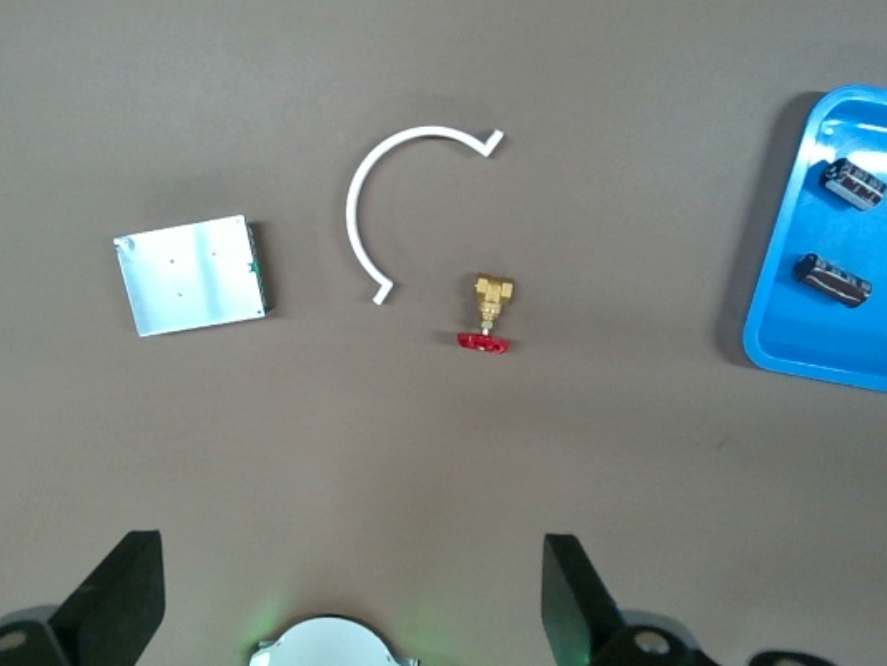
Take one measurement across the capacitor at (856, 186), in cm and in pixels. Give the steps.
True size ≈ 5.5 cm
Edges: (828, 167), (879, 201)
Size in the image = √((879 − 828)² + (201 − 167)²) = 61 px
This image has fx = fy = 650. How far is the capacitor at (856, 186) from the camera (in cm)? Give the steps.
Depth = focal length × true size ÷ size in the image = 650 × 5.5 ÷ 61 = 58.6 cm
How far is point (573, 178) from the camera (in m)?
0.616
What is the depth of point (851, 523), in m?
0.679
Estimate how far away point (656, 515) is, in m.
0.687
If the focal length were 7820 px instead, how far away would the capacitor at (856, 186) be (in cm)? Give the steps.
Depth = focal length × true size ÷ size in the image = 7820 × 5.5 ÷ 61 = 705.1 cm
